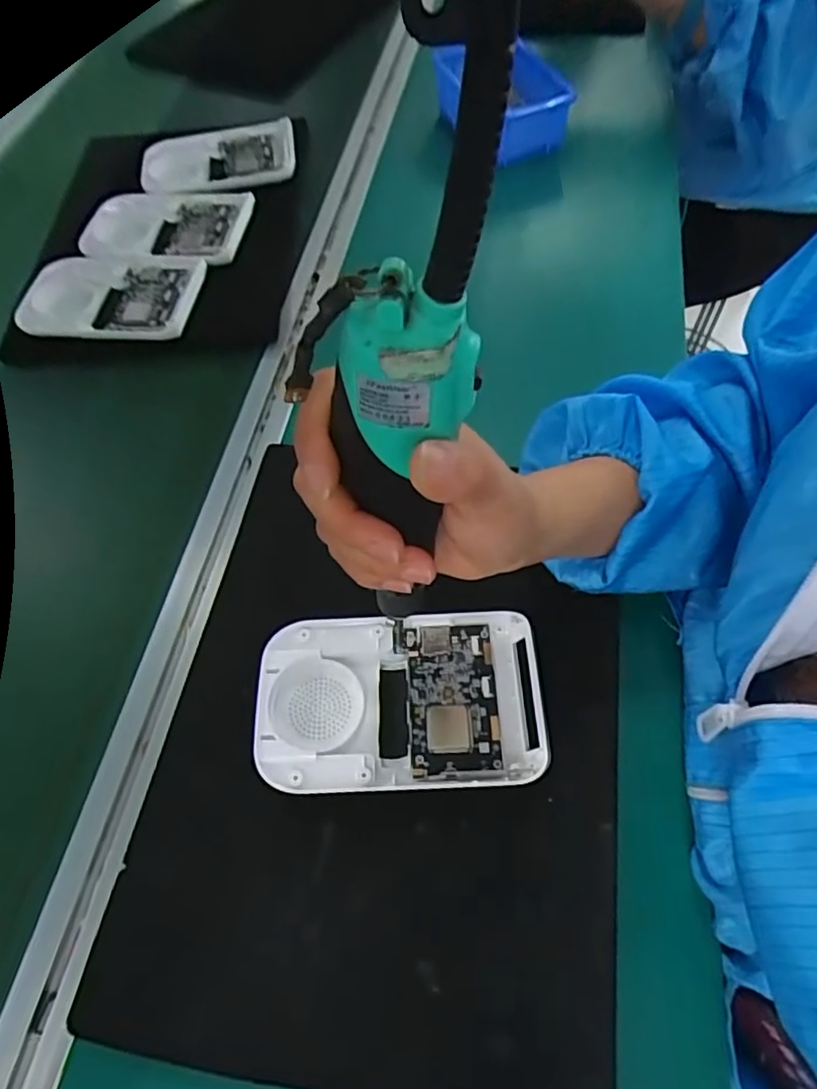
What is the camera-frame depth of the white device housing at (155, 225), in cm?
56.4
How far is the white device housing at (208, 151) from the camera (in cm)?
59.9
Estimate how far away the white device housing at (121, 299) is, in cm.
52.5
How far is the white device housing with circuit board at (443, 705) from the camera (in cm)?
34.3
